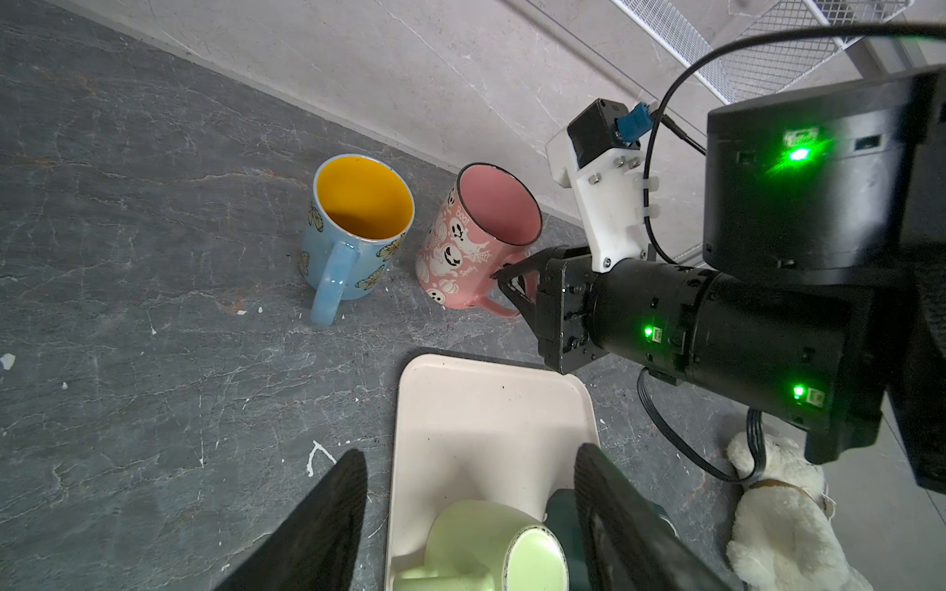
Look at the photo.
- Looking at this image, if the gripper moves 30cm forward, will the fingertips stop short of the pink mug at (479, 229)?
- No.
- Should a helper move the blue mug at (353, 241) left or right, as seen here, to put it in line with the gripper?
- Right.
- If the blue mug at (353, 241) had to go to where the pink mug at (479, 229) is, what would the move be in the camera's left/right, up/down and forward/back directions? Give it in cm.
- Right: 9.9cm; up: 0.9cm; forward: 0.3cm.
